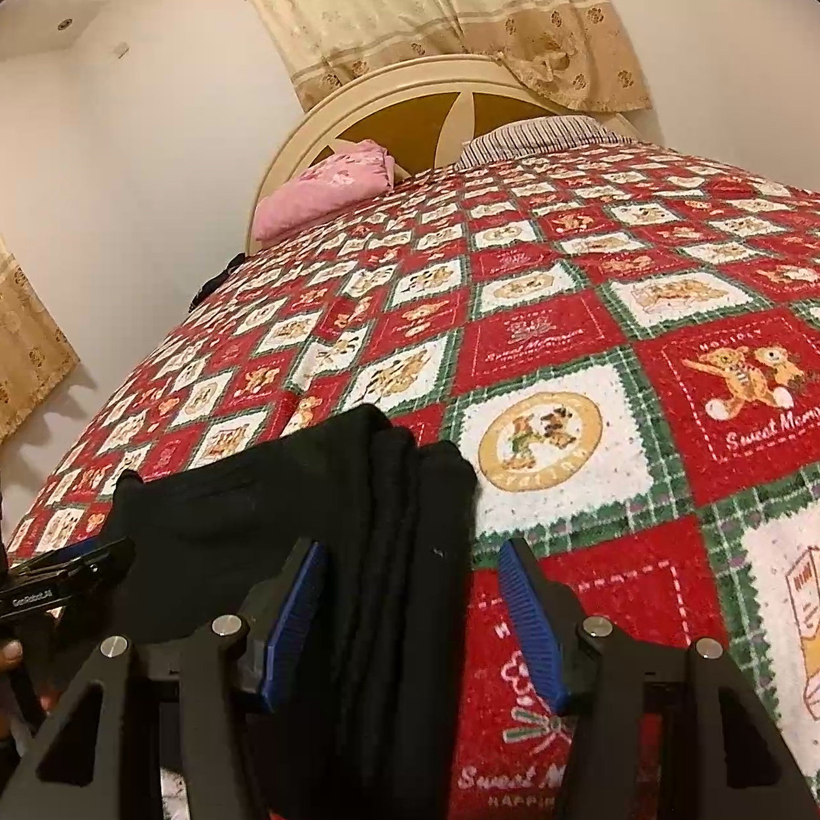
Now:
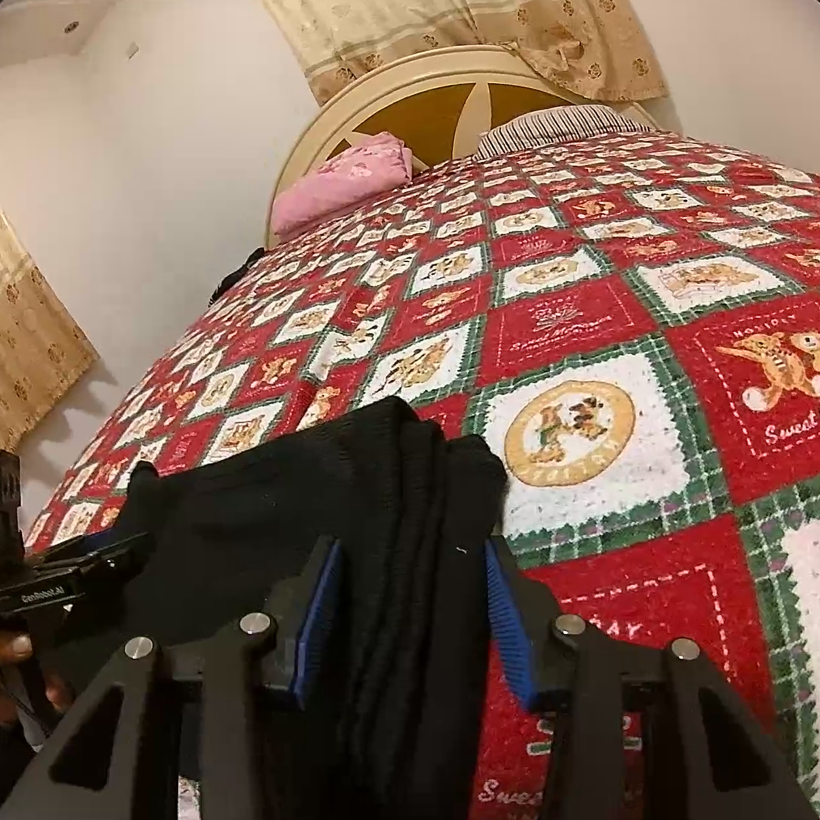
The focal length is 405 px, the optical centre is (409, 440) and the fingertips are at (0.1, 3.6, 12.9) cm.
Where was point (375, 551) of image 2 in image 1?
[351, 554]
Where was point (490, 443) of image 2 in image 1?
[463, 449]
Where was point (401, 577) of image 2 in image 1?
[376, 579]
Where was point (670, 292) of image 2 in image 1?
[642, 307]
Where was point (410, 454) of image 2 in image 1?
[383, 460]
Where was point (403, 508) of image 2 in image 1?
[377, 512]
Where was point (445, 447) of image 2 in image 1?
[418, 453]
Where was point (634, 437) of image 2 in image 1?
[601, 446]
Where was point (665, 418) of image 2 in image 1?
[630, 429]
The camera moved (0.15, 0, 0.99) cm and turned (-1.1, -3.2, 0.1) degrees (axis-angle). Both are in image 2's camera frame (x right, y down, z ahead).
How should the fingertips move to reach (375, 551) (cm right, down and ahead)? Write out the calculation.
In image 1: (351, 554)
Lens distortion: small
With the camera's turn undone = (351, 554) rotated by (1.1, 3.2, -0.1) degrees = (374, 545)
Parallax in y = 545 − 551 = -6 px, too small to triangulate
Depth by eye ≈ 12.0 cm
Right of the camera = (x − centre x) × depth ÷ focal length = (375 − 409) × 12.0 ÷ 405 = -1.0 cm
Down from the camera = (y − centre y) × depth ÷ focal length = (551 − 440) × 12.0 ÷ 405 = 3.3 cm
From the fingertips = (right, down, depth) − fingertips = (-1.0, 3.3, 12.0) − (0.1, 3.6, 12.9) = (-1.1, -0.3, -0.9) cm
Would closing now pinch that exact spot? yes
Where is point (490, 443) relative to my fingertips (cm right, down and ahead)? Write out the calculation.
In image 1: (463, 449)
Lens distortion: small
With the camera's turn undone = (463, 449) rotated by (1.1, 3.2, -0.1) degrees = (486, 441)
Parallax in x = 486 − 490 = -4 px, too small to triangulate
Depth by eye ≈ 15.9 cm
Right of the camera = (x − centre x) × depth ÷ focal length = (490 − 409) × 15.9 ÷ 405 = 3.2 cm
Down from the camera = (y − centre y) × depth ÷ focal length = (443 − 440) × 15.9 ÷ 405 = 0.1 cm
From the fingertips = (right, down, depth) − fingertips = (3.2, 0.1, 15.9) − (0.1, 3.6, 12.9) = (3.1, -3.5, 3.0) cm
Would closing now pinch that exact spot? no
